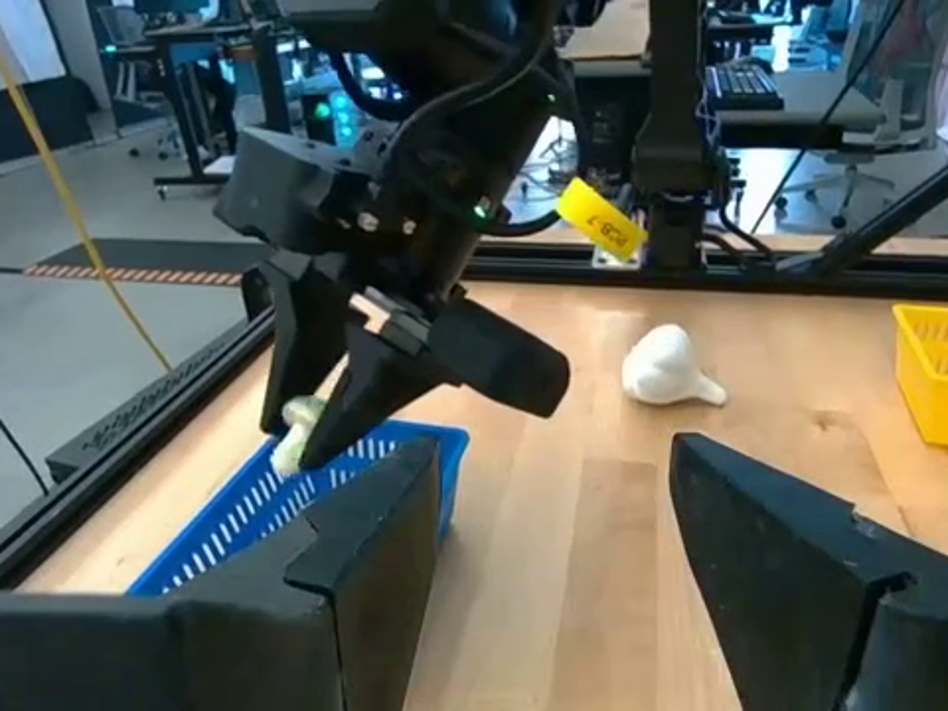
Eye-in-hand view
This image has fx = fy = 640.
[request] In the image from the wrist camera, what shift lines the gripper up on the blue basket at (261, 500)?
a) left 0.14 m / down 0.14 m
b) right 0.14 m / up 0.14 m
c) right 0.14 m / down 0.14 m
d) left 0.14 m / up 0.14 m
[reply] a)
